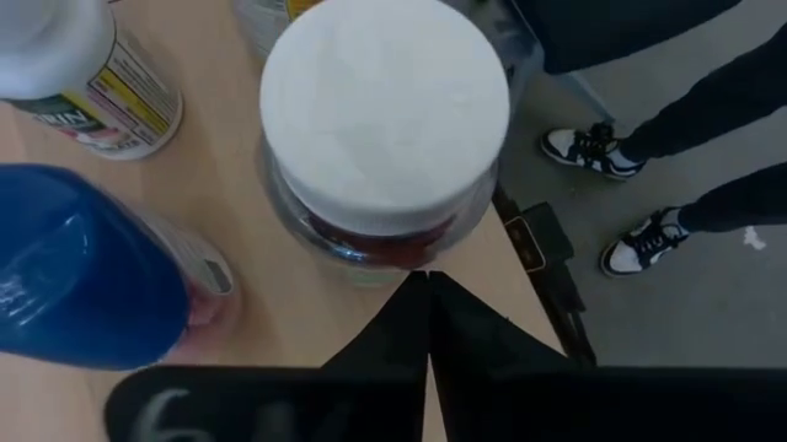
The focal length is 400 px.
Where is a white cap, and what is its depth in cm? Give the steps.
Position in the image: (384, 93)
Edges: (262, 117), (508, 117)
Size in the image = 508 - 262 = 246 px
True size ≈ 4.7 cm
Distance from the camera = focal length × true size / size in the image = 400 × 4.7 / 246 = 7.6 cm
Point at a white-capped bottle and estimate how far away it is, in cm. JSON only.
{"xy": [83, 79], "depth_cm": 13.7}
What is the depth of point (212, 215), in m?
0.186
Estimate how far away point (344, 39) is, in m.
0.078
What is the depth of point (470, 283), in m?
0.186
